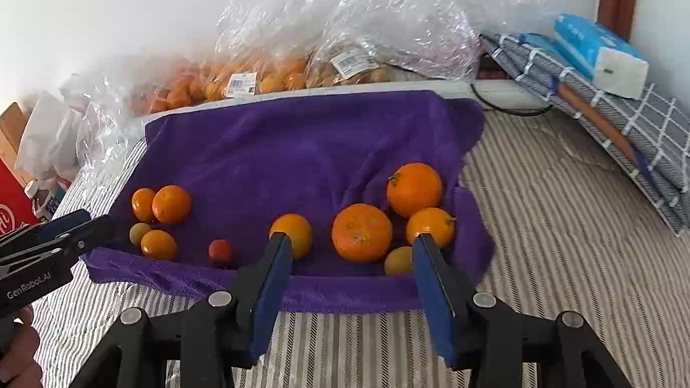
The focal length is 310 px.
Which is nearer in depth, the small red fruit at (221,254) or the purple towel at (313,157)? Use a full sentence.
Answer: Of the small red fruit at (221,254) and the purple towel at (313,157), the camera is closer to the small red fruit.
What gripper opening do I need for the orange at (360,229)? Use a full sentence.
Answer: The orange at (360,229) has a width of 4.1 centimeters.
